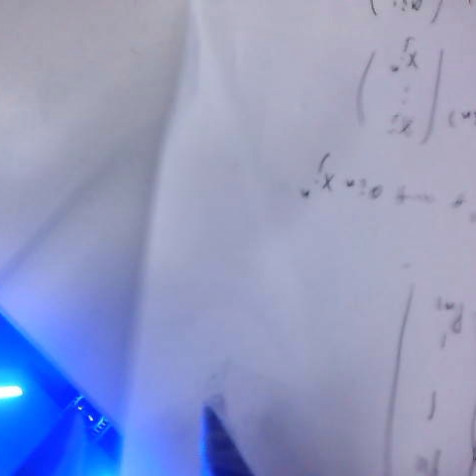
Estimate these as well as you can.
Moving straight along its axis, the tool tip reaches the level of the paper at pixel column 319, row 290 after 4 centimetres.
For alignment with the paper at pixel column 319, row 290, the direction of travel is right.
